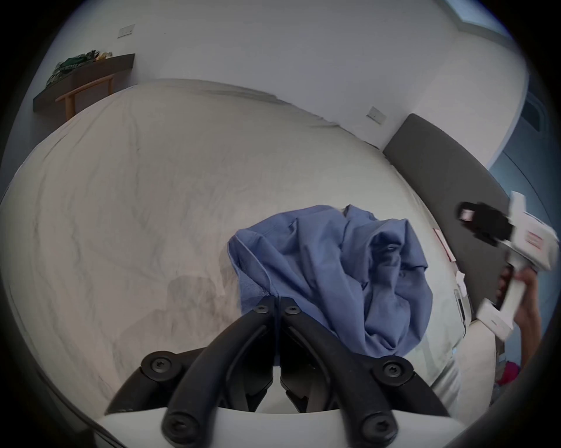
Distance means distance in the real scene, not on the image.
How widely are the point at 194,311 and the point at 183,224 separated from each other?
107 millimetres

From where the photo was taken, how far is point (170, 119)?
0.328 metres

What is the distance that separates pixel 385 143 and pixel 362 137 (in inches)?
10.15

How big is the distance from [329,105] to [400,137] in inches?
26.28

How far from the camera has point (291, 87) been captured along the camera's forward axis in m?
0.891

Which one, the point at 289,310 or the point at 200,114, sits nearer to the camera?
the point at 289,310

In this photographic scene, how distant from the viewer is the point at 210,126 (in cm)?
36.5

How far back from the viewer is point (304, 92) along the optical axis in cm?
92.5

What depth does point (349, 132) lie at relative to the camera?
3.638 ft

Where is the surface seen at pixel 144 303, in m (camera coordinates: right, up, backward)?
(-0.135, -0.078, -0.116)

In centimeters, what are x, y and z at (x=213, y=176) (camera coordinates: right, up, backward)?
(-11.3, 8.1, -25.7)

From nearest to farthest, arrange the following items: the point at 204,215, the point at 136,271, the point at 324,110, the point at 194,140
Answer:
1. the point at 136,271
2. the point at 204,215
3. the point at 194,140
4. the point at 324,110

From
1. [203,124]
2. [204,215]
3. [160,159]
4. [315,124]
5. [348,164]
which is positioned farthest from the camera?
[315,124]

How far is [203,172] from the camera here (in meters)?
0.253

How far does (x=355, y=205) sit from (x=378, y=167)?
23.28 inches

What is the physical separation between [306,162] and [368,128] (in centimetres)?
116.7

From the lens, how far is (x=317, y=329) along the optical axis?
0.226ft

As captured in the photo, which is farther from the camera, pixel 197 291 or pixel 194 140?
pixel 194 140

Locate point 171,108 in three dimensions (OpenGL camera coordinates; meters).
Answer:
(-0.354, 0.378, -0.374)

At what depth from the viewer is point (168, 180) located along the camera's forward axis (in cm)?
21.4

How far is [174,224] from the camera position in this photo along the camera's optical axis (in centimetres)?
18.1

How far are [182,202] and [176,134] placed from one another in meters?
0.221

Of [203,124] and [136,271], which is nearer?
[136,271]
